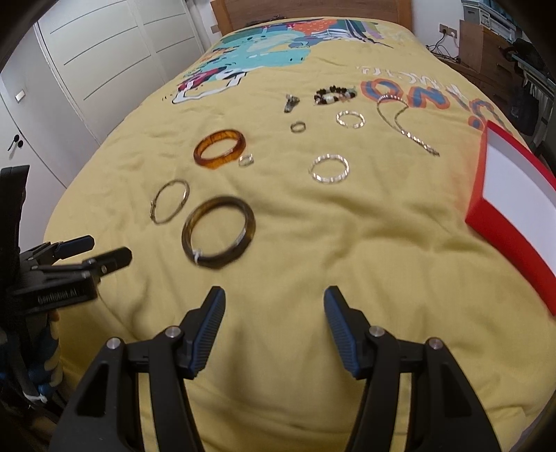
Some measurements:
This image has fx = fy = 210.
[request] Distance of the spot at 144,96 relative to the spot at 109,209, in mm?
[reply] roughly 1307 millimetres
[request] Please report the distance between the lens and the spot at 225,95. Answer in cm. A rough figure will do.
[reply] Somewhere near 39 centimetres.
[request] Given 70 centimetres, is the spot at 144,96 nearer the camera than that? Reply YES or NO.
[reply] NO
